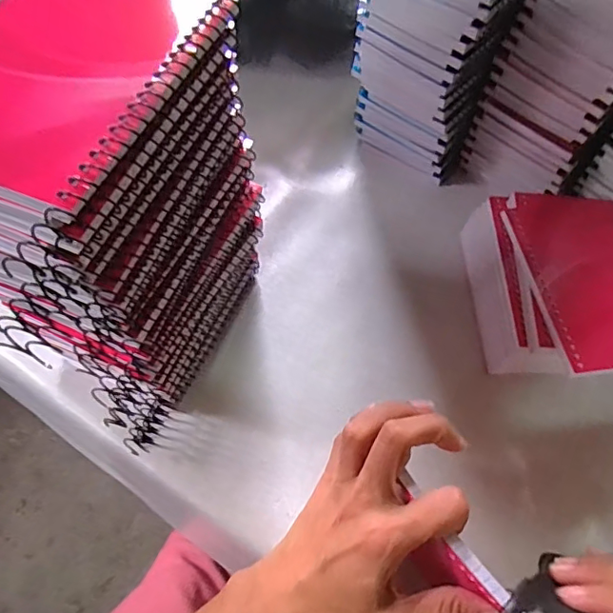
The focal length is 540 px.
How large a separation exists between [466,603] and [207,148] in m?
0.26

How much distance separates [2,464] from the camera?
3.581ft

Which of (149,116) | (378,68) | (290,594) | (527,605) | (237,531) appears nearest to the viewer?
(149,116)

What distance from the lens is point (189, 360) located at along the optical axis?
1.114 feet

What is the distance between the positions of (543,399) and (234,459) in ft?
0.73

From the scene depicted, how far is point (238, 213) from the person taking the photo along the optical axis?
32.2 centimetres

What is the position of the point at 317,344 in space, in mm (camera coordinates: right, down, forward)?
(8, 29, 395)

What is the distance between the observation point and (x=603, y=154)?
416 millimetres

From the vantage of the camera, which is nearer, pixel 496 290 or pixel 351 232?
pixel 496 290

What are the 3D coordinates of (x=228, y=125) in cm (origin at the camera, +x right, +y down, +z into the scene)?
(-3.9, -9.0, 27.6)

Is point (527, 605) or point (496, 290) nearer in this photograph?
point (527, 605)

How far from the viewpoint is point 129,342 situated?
0.826ft

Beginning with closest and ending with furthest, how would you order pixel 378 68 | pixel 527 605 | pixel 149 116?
pixel 149 116 → pixel 527 605 → pixel 378 68

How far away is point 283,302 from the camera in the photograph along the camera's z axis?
41.1 cm

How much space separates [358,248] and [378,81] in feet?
0.44

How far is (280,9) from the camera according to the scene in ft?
1.67

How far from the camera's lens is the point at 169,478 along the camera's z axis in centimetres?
33.9

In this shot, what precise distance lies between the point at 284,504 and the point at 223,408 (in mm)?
77

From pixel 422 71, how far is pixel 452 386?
0.23 m

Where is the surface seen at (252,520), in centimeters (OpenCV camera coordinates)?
(-3.4, 13.5, 32.9)

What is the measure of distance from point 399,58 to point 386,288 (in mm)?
172

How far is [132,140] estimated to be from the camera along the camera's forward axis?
19.5 centimetres

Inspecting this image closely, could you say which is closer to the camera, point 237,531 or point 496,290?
point 237,531
